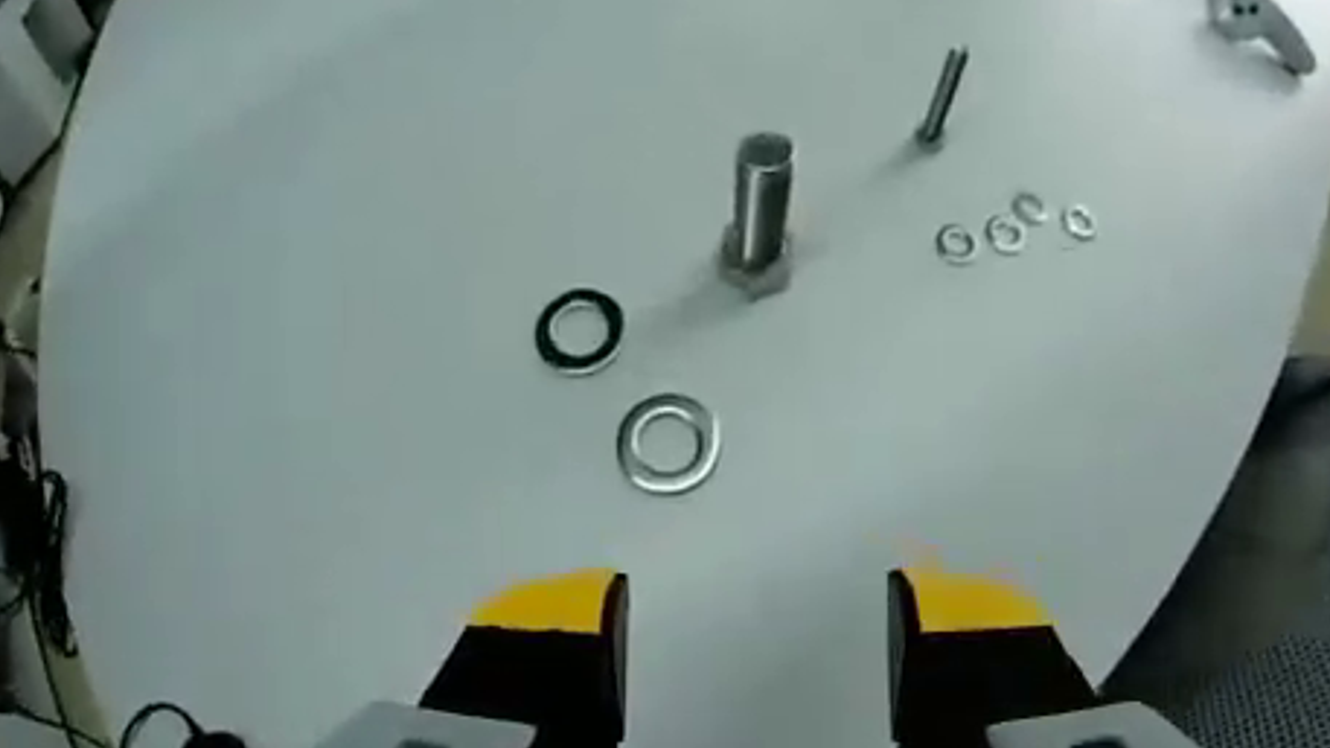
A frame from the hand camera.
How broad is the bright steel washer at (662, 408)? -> Something like 36 millimeters.
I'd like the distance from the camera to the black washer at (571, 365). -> Its depth is about 224 millimeters.
